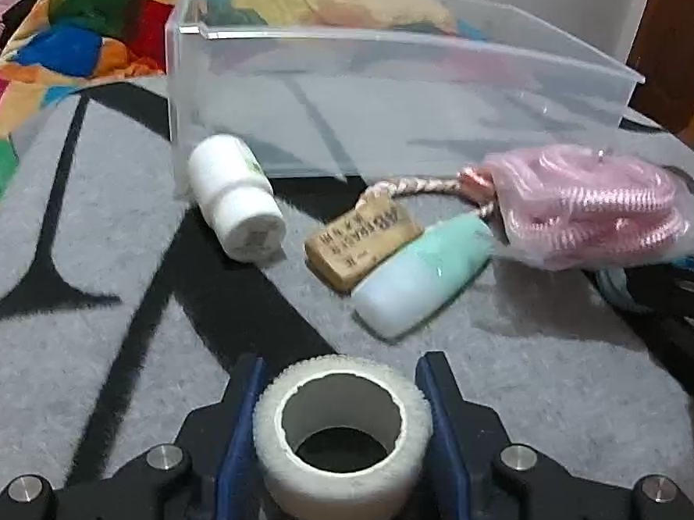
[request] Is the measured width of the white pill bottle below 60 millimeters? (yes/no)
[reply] Yes
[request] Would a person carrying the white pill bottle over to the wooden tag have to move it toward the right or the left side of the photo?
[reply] Right
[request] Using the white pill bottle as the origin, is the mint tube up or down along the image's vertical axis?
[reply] Down
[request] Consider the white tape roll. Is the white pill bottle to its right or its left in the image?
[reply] Left
